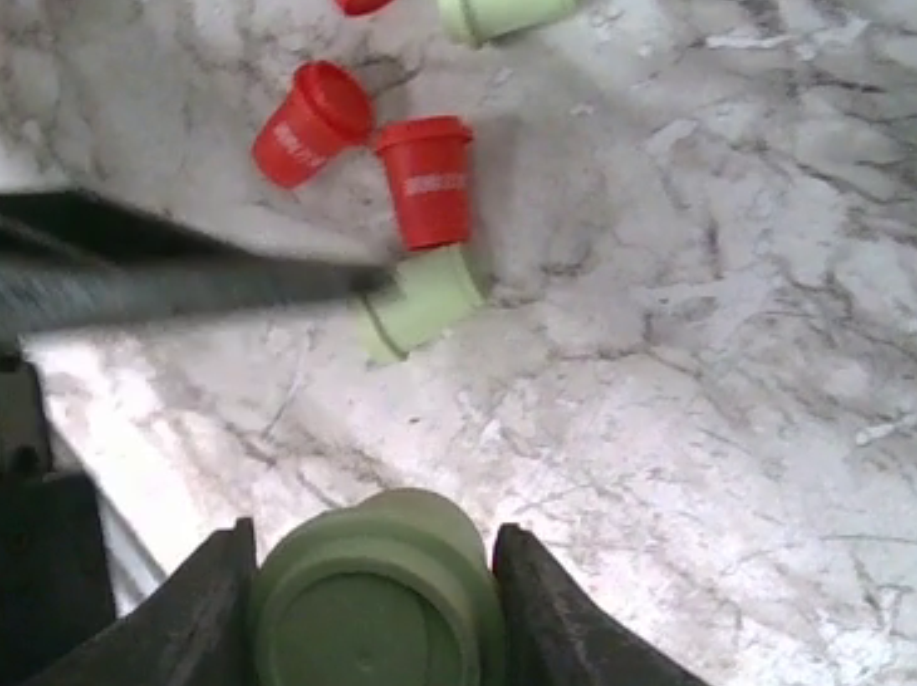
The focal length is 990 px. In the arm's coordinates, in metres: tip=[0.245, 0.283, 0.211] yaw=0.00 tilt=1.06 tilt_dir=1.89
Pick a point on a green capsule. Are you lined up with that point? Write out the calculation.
Green capsule: at (370, 667)
Spot straight below the gripper: (679, 541)
Offset right in the picture ≈ 0.014 m (as if seen from straight overhead; perspective puts the point's pixel left of the landing spot)
Offset up in the picture ≈ -0.014 m
Picture right, in the arm's axes = (cos(yaw), sin(yaw)) = (cos(0.00), sin(0.00)) = (1.000, 0.000)
Picture up, in the arm's axes = (-sin(yaw), cos(yaw)) = (0.000, 1.000)
Move = offset right × picture right + offset up × picture up = 0.014 × (1.000, 0.000) + (-0.014) × (0.000, 1.000) = (0.014, -0.014) m
New position = tip + move = (0.245, 0.283) + (0.014, -0.014) = (0.259, 0.269) m
Length of the move = √(0.014² + (-0.014)²) = 0.01980 m
Lined up (within 0.02 m)? 0.01980 < 0.02, so yes
